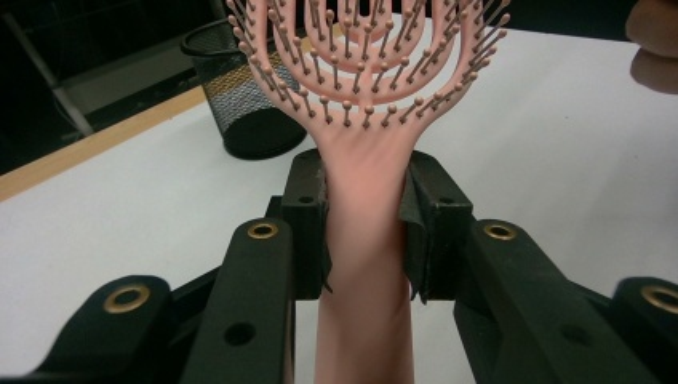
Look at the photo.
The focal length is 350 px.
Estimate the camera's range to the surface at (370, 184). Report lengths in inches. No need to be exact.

Approx. 3 in.

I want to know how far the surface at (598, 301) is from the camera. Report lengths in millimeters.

Approx. 64 mm.

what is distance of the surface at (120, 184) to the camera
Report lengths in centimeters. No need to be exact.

Approx. 31 cm.

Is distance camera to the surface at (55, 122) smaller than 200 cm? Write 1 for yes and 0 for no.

1

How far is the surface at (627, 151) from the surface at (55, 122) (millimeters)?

Approx. 1722 mm.

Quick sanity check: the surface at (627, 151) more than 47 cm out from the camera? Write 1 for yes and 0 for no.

0

